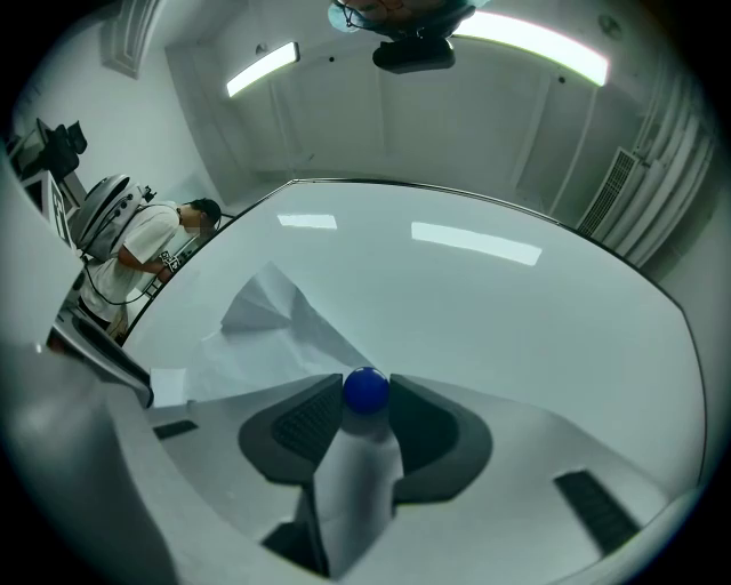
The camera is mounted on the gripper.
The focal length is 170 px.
Query: What's the 3D distance the blue magnet near (367,391) to the spot at (247,171)?
Result: 3.85 meters
Query: What's the 3D distance the spot at (322,161) to the spot at (356,134)?
Result: 0.68 meters
Query: What's the 3D distance the spot at (279,254) to the spot at (302,329)?
Result: 0.12 meters
Query: What's the 3D distance the spot at (238,202) to the spot at (328,133)?
Result: 2.14 meters
Query: Depth reading at the spot at (322,161)?
Result: 2.03 meters
Query: If you measured from the camera, would the blue magnet near (367,391) or the spot at (279,254) be closer?
Result: The blue magnet near (367,391)
Query: Along the viewing direction, how far away is the spot at (247,171)?
Result: 2.41 meters
